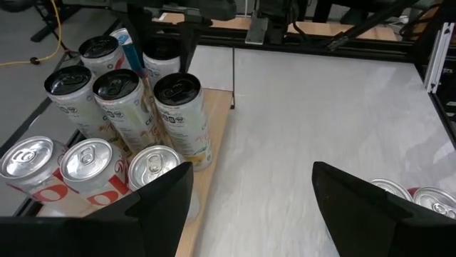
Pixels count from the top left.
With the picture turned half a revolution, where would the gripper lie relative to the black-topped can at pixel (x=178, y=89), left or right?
left

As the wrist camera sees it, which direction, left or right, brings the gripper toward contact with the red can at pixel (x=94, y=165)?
left

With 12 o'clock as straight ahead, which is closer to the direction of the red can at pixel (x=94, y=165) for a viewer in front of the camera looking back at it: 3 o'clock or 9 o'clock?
3 o'clock

